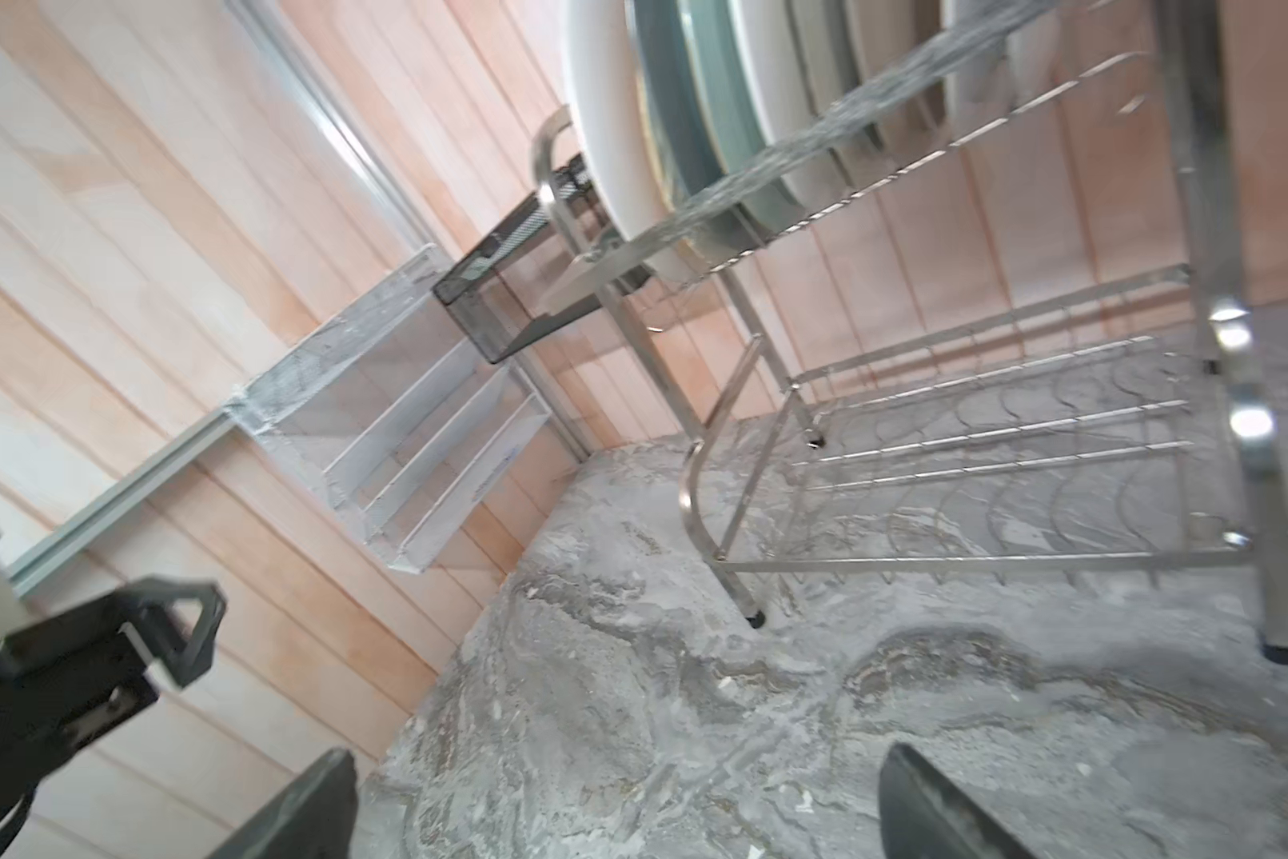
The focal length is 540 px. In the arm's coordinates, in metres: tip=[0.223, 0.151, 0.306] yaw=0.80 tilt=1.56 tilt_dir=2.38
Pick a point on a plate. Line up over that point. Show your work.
Plate: pixel (596, 51)
Going straight down, the gripper lands: below the picture
Error right in the picture ≈ 0.068 m
Error up in the picture ≈ 0.274 m
Picture right, in the arm's axes = (cos(yaw), sin(yaw)) = (cos(0.80), sin(0.80)) = (0.697, 0.717)
Picture up, in the arm's axes = (-sin(yaw), cos(yaw)) = (-0.717, 0.697)
Move = error right × picture right + error up × picture up = 0.068 × (0.697, 0.717) + 0.274 × (-0.717, 0.697) = (-0.149, 0.240) m
Goal = tip + move = (0.223, 0.151) + (-0.149, 0.240) = (0.074, 0.391) m
Distance to move = √((-0.149)² + 0.240²) = 0.282 m
Already lined up (within 0.02 m)? 0.282 ≥ 0.02, so no
